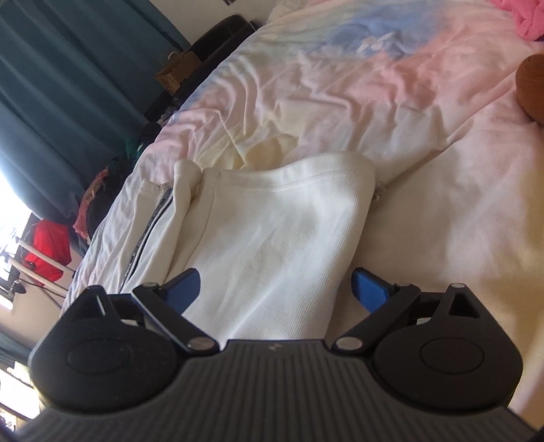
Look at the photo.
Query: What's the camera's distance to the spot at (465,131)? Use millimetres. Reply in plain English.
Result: The spot at (465,131) has a depth from the camera of 157 millimetres.
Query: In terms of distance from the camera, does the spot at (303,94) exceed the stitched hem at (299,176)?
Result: yes
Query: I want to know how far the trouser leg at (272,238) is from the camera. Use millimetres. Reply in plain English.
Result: The depth of the trouser leg at (272,238) is 211 millimetres.
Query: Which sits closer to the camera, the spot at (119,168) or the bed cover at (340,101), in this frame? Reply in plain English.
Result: Of the spot at (119,168) and the bed cover at (340,101), the lower depth value goes to the bed cover at (340,101).
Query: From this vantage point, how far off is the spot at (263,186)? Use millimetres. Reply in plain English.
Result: The spot at (263,186) appears at a camera distance of 257 millimetres.
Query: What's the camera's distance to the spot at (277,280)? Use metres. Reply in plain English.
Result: Seen from the camera, the spot at (277,280) lies at a depth of 0.186 metres.
